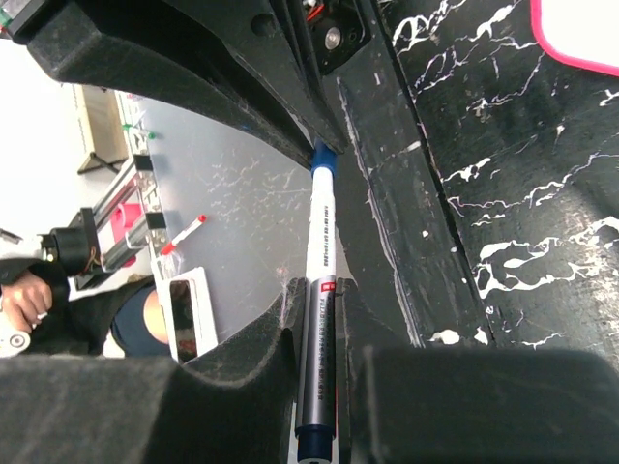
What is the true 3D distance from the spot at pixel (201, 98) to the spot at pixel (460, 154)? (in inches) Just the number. 9.4
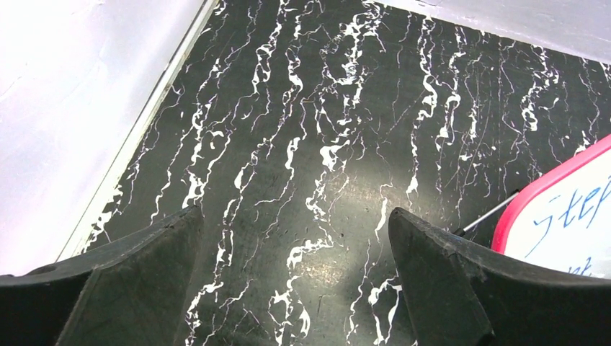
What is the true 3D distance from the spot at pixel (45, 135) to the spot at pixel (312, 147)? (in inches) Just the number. 12.4
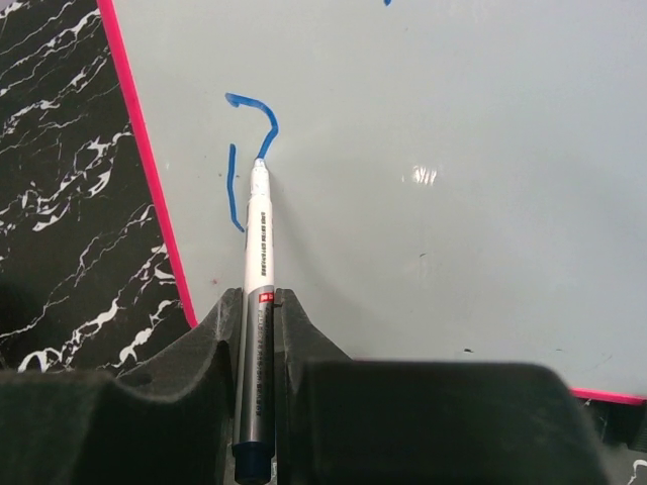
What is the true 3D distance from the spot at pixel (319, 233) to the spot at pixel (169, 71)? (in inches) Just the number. 3.7
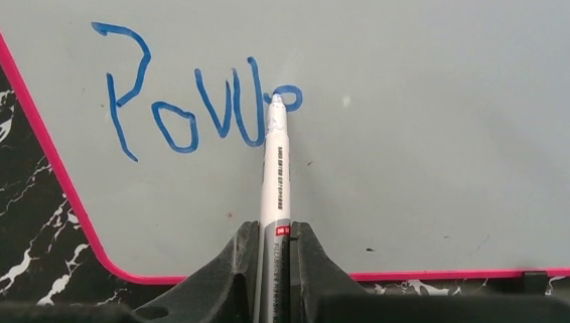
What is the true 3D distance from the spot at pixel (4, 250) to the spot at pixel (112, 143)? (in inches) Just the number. 6.7
